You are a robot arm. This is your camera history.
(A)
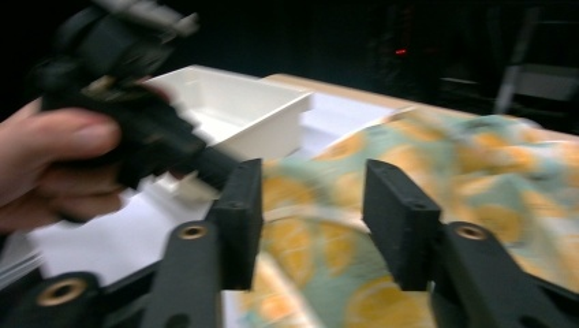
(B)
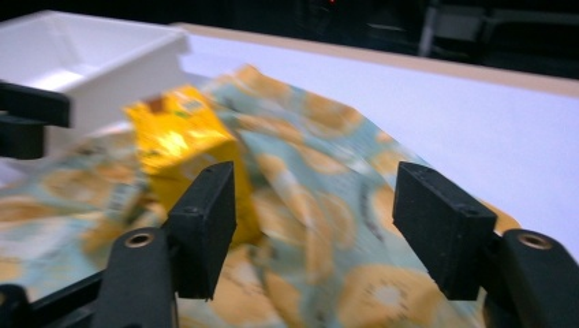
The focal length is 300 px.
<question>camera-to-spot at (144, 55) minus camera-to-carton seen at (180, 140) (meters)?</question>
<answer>~0.170 m</answer>
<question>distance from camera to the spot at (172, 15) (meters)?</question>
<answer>~1.482 m</answer>
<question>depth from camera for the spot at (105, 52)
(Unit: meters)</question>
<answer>~0.437 m</answer>
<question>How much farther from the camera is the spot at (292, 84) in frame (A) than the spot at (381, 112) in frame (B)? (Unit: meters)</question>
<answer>0.362 m</answer>
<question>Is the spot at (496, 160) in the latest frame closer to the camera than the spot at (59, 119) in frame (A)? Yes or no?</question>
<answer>No</answer>
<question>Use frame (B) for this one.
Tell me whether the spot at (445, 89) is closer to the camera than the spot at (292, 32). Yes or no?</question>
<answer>Yes</answer>
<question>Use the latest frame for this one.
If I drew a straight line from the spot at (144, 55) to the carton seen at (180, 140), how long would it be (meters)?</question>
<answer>~0.221 m</answer>
